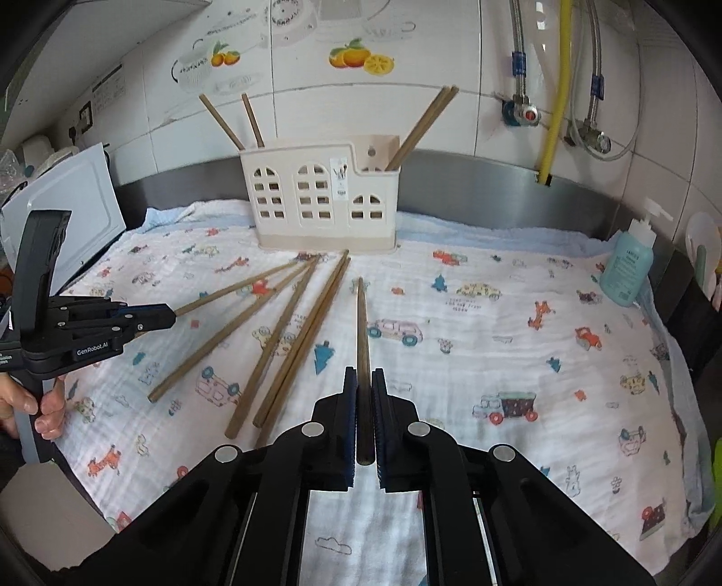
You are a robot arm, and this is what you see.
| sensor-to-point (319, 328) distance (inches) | 9.8 |
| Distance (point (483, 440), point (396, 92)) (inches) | 17.7 |
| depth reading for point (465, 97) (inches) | 12.1 |
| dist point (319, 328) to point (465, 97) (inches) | 15.5 |
